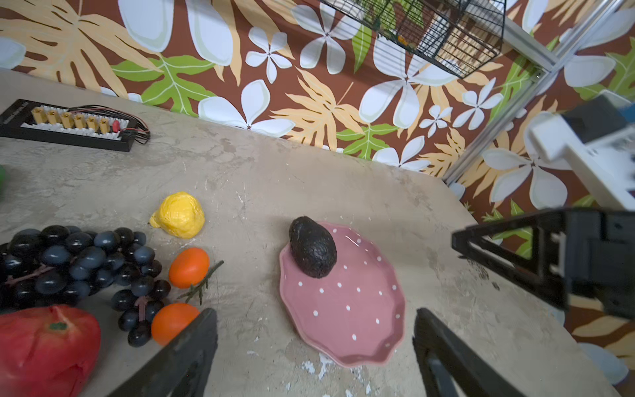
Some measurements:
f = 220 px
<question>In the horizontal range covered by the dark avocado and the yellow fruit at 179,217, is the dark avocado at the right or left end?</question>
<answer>right</answer>
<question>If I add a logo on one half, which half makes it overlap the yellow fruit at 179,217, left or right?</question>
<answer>left</answer>
